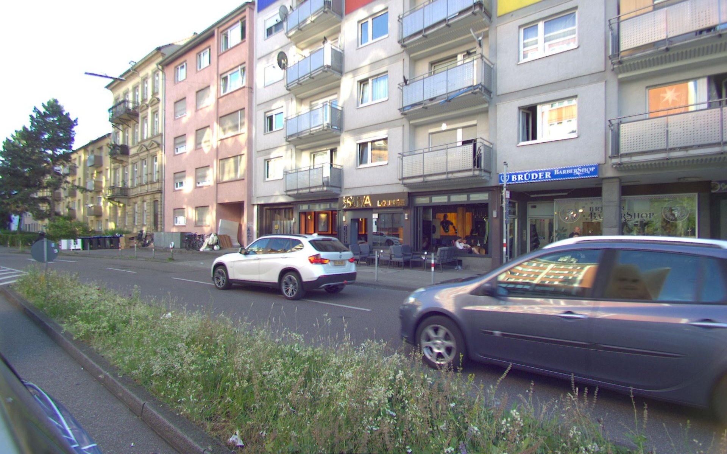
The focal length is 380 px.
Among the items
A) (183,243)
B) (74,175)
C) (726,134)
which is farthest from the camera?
(74,175)

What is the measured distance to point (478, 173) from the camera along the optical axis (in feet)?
42.8

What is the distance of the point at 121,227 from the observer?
127 feet

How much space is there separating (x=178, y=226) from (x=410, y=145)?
888 inches

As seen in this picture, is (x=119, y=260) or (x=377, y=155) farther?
(x=119, y=260)

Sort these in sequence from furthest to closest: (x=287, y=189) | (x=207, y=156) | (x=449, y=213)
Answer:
(x=207, y=156), (x=449, y=213), (x=287, y=189)

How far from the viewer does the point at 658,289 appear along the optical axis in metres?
3.39

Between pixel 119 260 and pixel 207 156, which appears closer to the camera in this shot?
pixel 119 260

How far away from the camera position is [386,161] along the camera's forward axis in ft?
55.8

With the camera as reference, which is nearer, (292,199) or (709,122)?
(709,122)

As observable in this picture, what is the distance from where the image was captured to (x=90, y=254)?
28667mm

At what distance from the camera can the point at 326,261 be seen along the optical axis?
8.24 metres

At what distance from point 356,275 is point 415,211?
8416mm

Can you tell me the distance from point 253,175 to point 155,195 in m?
14.4

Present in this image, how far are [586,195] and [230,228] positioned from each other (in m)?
21.5

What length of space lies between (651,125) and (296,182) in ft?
47.6

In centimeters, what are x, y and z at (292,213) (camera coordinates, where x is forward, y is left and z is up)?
(2529, 437, 76)

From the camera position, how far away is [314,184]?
1844 cm

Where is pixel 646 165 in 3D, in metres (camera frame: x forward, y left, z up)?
(10.79, -8.24, 1.66)

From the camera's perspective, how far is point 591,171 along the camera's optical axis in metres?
11.6

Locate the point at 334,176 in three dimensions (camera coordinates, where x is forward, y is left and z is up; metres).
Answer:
(18.43, 1.12, 2.34)

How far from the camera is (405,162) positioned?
15.3 meters

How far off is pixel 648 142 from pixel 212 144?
25.2 m
